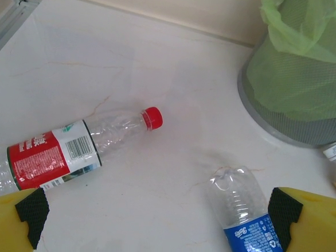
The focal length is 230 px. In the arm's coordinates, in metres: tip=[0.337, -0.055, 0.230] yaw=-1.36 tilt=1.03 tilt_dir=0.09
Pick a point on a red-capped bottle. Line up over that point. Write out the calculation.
Red-capped bottle: pixel (55, 156)
Spot straight below the gripper: (123, 239)
Offset right in the image ≈ -0.084 m
Offset up in the image ≈ 0.078 m
Image right, in the arm's axes = (cos(yaw), sin(yaw)) = (cos(-1.36), sin(-1.36)) = (0.209, -0.978)
Image up, in the arm's axes = (-sin(yaw), cos(yaw)) = (0.978, 0.209)
Move = offset right × image right + offset up × image up = -0.084 × (0.209, -0.978) + 0.078 × (0.978, 0.209) = (0.059, 0.098) m
Target = tip + move = (0.337, -0.055) + (0.059, 0.098) = (0.396, 0.043) m
Distance to move = √(0.059² + 0.098²) = 0.114 m
Lined up to begin with (within 0.02 m)? 0.114 ≥ 0.02, so no
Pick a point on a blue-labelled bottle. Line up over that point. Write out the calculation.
Blue-labelled bottle: pixel (249, 216)
Spot straight below the gripper: (123, 239)
Offset right in the image ≈ 0.142 m
Offset up in the image ≈ 0.021 m
Image right, in the arm's axes = (cos(yaw), sin(yaw)) = (cos(-1.36), sin(-1.36)) = (0.209, -0.978)
Image up, in the arm's axes = (-sin(yaw), cos(yaw)) = (0.978, 0.209)
Move = offset right × image right + offset up × image up = 0.142 × (0.209, -0.978) + 0.021 × (0.978, 0.209) = (0.050, -0.134) m
Target = tip + move = (0.337, -0.055) + (0.050, -0.134) = (0.387, -0.189) m
Distance to move = √(0.050² + (-0.134)²) = 0.143 m
Lined up to begin with (within 0.02 m)? 0.143 ≥ 0.02, so no
